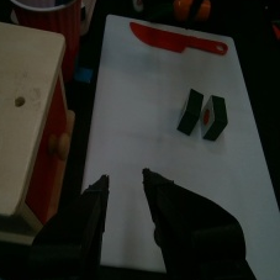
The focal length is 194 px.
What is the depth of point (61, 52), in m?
0.195
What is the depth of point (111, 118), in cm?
30.3
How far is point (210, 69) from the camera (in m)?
0.369
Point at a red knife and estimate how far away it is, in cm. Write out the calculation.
Location: (176, 40)
Edges: (134, 32), (224, 53)
Span in the image = √((224 − 134)² + (53 − 32)²) = 92 px
Actual span ≈ 18.7 cm
Depth = focal length × actual span / span in the image = 194 × 18.7 / 92 = 39.4 cm
